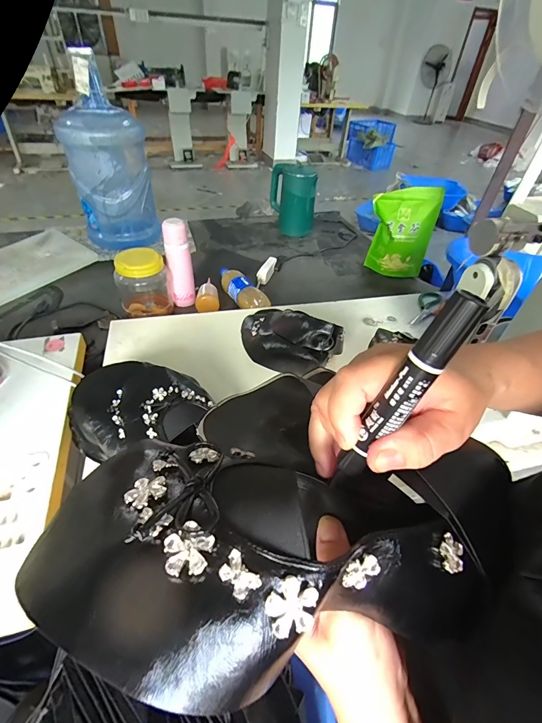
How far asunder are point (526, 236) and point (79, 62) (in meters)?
1.093

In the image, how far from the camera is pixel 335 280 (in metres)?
1.137

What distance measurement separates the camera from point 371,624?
0.187 metres

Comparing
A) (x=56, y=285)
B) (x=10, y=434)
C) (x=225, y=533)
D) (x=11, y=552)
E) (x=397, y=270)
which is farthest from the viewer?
(x=397, y=270)

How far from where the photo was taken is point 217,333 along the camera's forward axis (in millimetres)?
810

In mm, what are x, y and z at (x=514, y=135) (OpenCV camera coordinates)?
(521, -482, 727)

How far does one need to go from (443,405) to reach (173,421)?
40.8 cm

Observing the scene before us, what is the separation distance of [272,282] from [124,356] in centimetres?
53.2

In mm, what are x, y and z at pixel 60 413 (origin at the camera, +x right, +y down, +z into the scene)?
(-364, 89, 594)

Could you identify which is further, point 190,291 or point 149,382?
point 190,291

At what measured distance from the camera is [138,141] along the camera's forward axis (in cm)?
101.2

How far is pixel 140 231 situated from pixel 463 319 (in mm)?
1225

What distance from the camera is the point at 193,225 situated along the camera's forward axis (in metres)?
1.368

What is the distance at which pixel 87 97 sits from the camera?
0.906m

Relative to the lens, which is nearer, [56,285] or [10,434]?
[10,434]

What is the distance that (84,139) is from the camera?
35.43 inches

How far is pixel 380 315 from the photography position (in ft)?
2.920

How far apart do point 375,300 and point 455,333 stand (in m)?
0.831

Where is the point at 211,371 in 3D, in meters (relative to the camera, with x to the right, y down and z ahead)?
(-0.123, 0.021, 0.710)

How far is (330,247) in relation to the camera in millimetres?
1297

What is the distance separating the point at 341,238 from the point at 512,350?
3.952 ft

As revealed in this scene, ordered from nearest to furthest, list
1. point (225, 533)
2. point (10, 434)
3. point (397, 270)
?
1. point (225, 533)
2. point (10, 434)
3. point (397, 270)

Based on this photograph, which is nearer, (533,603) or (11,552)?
(533,603)
